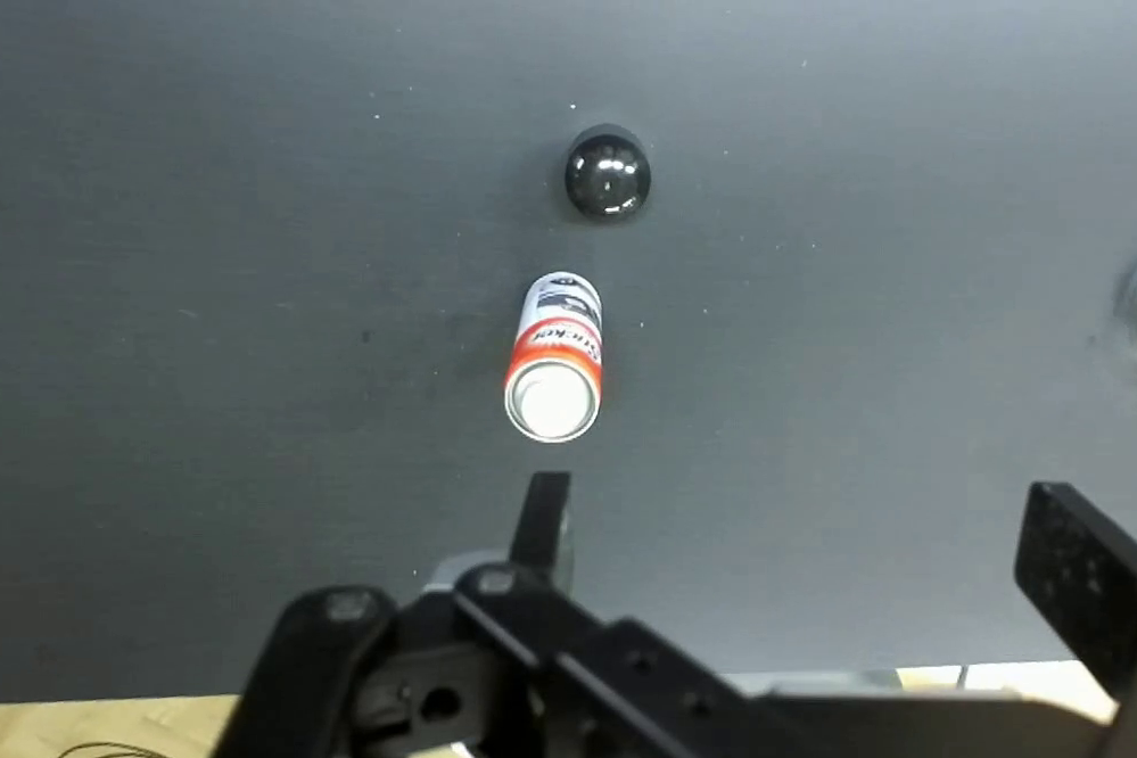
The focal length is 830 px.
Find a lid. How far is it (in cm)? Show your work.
Position in the image: (608, 176)
Opposite edges: (579, 142), (635, 212)
Apparent size = √((635 − 579)² + (212 − 142)²) = 90 px
Actual size ≈ 5.2 cm
Distance from the camera = focal length × actual size / apparent size = 830 × 5.2 / 90 = 48.0 cm
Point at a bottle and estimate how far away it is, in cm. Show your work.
Position in the image: (559, 342)
Opposite edges: (511, 355), (602, 359)
Apparent size = √((602 − 511)² + (359 − 355)²) = 91 px
Actual size ≈ 5.1 cm
Distance from the camera = focal length × actual size / apparent size = 830 × 5.1 / 91 = 46.5 cm
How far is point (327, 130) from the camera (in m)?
0.517
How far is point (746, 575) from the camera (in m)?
0.701
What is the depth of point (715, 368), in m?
0.607
